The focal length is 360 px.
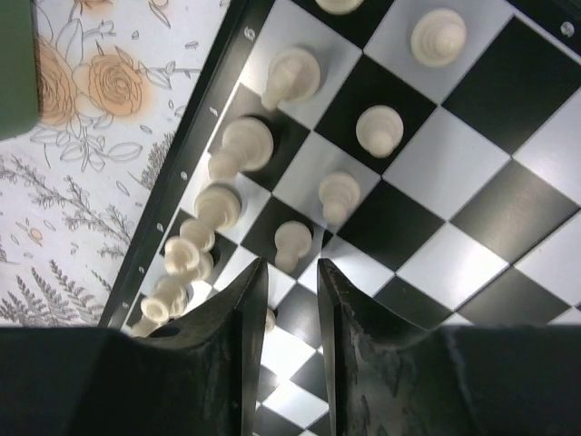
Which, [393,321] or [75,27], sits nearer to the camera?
[393,321]

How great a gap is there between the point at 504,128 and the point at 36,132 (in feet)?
0.692

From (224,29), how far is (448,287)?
134mm

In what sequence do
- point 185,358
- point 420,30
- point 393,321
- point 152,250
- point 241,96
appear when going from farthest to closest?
point 152,250 > point 241,96 > point 420,30 > point 393,321 > point 185,358

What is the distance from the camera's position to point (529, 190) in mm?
127

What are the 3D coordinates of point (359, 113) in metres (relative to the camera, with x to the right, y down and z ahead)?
(0.023, -0.038, 0.127)

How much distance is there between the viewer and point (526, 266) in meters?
0.140

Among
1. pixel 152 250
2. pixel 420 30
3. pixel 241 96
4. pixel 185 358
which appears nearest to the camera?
pixel 185 358

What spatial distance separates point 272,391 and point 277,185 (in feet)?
0.429

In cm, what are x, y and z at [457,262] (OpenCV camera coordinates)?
(6.7, 1.7, 14.5)

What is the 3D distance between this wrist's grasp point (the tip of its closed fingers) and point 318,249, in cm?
1.6

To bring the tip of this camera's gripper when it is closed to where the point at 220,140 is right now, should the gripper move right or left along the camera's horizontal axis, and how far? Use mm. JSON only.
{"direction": "left", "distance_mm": 28}

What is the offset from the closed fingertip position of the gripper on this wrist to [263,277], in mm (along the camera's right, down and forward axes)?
(-9, 1, -18)

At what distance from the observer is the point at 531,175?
4.89 inches

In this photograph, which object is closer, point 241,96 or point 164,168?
point 241,96

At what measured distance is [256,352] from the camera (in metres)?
0.111

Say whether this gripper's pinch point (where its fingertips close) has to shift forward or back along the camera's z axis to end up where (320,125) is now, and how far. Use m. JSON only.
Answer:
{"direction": "back", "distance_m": 0.018}

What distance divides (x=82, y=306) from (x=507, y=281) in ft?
0.817

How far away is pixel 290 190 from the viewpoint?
146mm

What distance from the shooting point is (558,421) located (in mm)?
29

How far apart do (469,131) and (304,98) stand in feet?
0.191

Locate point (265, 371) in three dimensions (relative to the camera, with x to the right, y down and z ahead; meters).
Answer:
(-0.016, 0.085, 0.202)

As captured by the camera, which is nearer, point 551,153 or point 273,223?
point 551,153

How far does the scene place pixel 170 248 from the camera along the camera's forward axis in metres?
0.121

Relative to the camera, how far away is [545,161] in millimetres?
121

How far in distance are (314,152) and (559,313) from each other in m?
0.122

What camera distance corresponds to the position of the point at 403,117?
0.124 m
